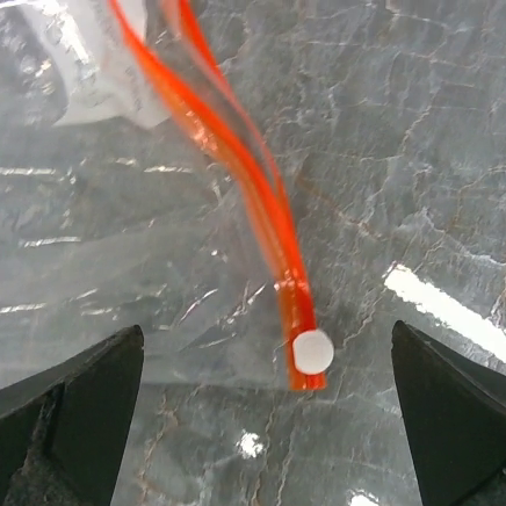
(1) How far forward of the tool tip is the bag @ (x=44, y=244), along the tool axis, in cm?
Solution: 5.2
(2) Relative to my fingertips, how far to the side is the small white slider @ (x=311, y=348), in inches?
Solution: right 0.6
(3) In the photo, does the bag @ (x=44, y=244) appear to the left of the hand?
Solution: yes
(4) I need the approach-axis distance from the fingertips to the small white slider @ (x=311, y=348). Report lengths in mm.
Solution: 6
